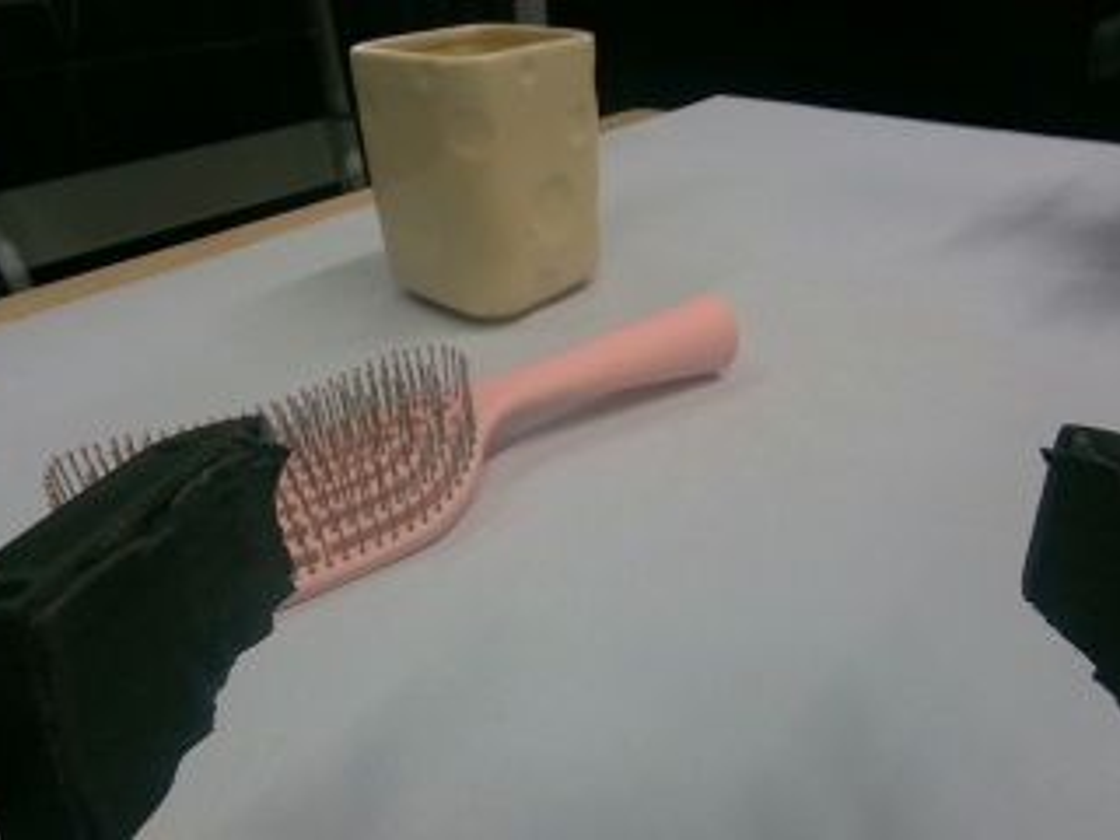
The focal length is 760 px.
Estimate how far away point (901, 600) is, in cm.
20.3
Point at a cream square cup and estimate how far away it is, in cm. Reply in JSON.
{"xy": [474, 96], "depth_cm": 28.6}
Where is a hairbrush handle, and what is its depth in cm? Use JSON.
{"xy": [677, 344], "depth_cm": 27.8}
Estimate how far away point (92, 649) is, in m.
0.060
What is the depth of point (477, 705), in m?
0.181
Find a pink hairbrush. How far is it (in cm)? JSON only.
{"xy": [386, 428], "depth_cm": 23.6}
